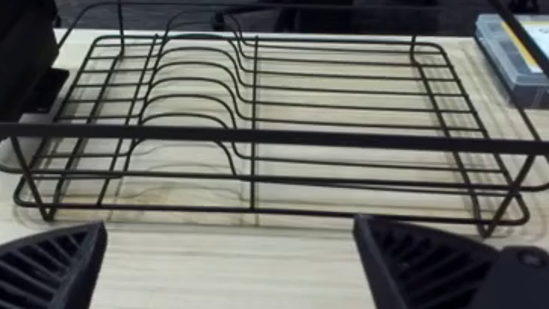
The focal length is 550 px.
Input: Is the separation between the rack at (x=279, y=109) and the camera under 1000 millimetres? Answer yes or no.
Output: yes
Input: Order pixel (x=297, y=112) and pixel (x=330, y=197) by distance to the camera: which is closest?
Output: pixel (x=330, y=197)
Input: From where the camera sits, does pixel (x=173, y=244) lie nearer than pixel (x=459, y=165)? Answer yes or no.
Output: yes
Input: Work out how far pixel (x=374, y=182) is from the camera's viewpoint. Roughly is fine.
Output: around 442 millimetres
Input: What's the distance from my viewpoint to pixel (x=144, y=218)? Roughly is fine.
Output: around 402 millimetres
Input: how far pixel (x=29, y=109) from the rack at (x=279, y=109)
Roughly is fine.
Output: around 223 millimetres
